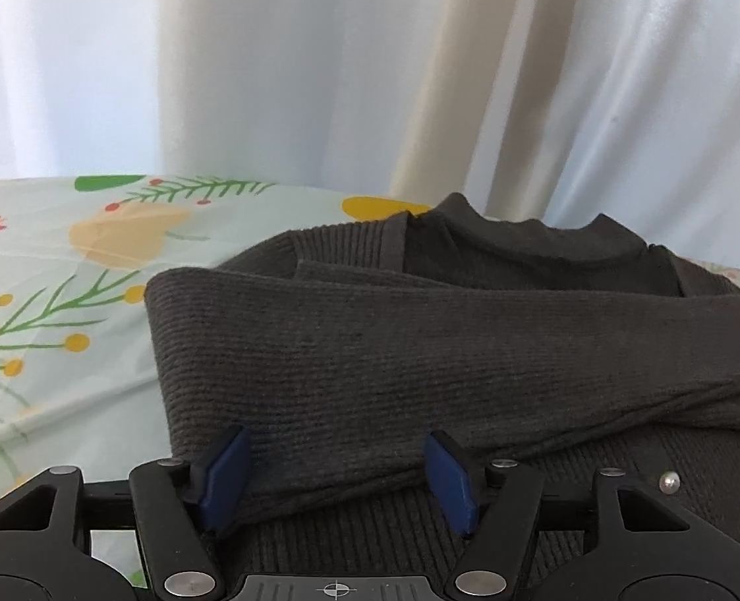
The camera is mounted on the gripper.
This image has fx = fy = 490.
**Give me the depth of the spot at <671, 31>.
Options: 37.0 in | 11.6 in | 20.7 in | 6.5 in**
11.6 in

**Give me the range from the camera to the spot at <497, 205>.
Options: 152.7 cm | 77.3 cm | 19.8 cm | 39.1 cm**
39.1 cm

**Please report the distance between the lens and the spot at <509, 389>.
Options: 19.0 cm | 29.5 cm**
19.0 cm

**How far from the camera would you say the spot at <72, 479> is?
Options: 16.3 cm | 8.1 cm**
8.1 cm

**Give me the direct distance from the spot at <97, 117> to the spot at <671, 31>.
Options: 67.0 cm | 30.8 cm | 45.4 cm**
45.4 cm

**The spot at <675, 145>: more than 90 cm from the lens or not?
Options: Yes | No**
No

